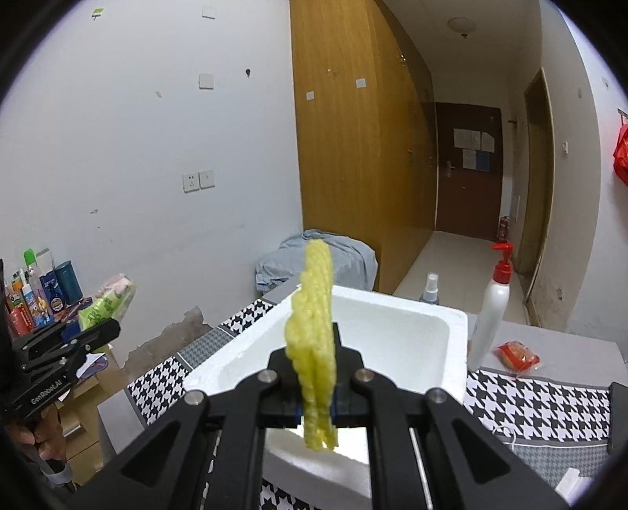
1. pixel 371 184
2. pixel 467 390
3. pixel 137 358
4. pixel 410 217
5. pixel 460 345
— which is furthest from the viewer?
pixel 410 217

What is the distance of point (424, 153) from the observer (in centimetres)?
220.1

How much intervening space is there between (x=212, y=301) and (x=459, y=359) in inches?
49.27

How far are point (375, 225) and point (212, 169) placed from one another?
3.156ft

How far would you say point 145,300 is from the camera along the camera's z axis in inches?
34.73

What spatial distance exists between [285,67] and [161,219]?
1.260m

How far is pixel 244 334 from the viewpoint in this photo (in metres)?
0.188

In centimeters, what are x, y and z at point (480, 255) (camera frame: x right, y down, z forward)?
(207.1, -14.5, 249.0)

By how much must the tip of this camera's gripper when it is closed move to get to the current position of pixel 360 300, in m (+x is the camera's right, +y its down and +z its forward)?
(0.043, -0.005, 0.098)

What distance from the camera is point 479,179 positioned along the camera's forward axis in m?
2.732

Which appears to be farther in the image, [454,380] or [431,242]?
[431,242]

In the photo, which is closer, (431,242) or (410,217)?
(410,217)

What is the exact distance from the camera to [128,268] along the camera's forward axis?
2.607 feet

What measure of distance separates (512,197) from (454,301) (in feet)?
7.215

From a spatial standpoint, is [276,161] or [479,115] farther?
[479,115]

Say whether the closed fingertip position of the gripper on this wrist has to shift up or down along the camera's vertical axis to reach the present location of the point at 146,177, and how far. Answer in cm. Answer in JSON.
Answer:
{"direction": "up", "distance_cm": 41.2}

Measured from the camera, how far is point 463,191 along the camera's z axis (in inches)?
116.65

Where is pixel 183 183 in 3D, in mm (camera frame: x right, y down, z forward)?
(-593, -381, 931)

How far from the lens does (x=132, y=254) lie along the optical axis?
0.798m

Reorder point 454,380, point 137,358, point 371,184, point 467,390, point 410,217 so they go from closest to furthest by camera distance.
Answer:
point 454,380 < point 467,390 < point 137,358 < point 371,184 < point 410,217

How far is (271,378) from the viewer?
0.247ft

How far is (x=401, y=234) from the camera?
1791 millimetres

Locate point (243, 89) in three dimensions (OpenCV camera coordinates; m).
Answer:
(-0.390, -0.979, 1.015)

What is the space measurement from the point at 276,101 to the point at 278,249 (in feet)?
3.145

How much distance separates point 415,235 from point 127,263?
232.8 centimetres

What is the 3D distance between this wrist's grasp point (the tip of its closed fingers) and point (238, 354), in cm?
7.6

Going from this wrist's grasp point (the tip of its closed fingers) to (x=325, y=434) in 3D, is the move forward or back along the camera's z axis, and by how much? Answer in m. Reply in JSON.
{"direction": "back", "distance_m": 0.051}
